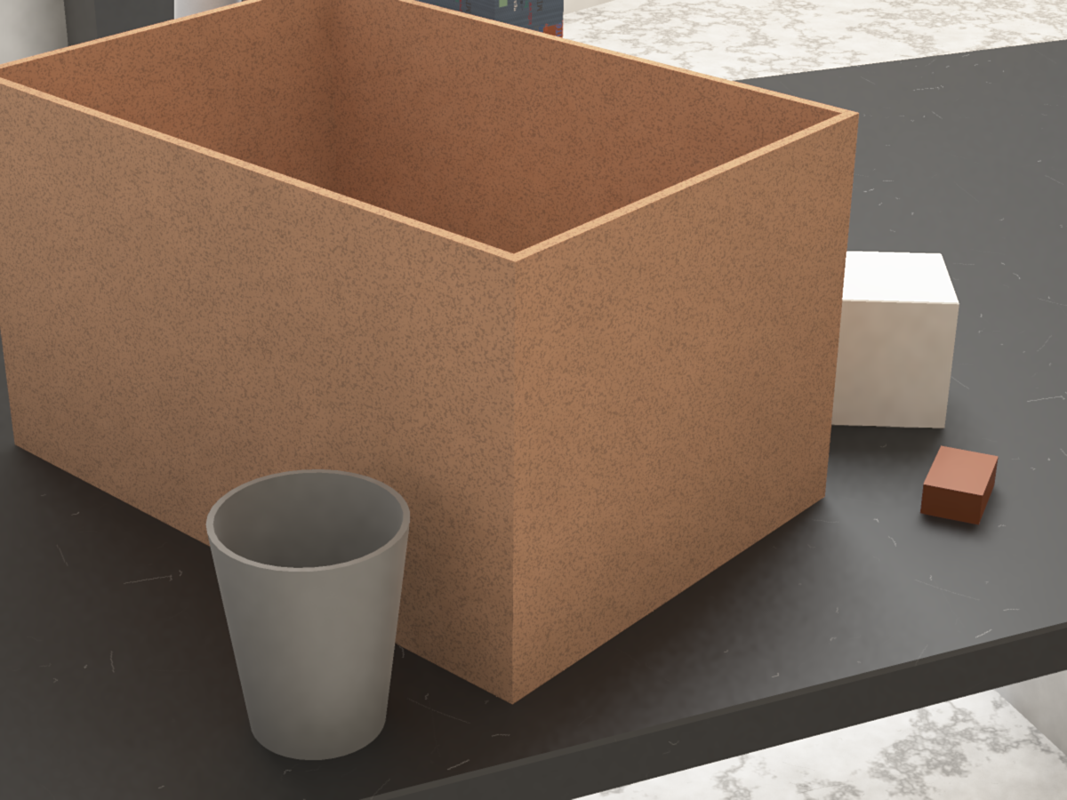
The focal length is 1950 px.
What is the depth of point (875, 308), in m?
1.115
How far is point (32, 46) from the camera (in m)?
3.618
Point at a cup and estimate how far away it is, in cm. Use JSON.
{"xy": [315, 615], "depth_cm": 81.3}
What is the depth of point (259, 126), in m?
1.180
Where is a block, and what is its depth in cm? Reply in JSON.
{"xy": [958, 484], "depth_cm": 105.0}
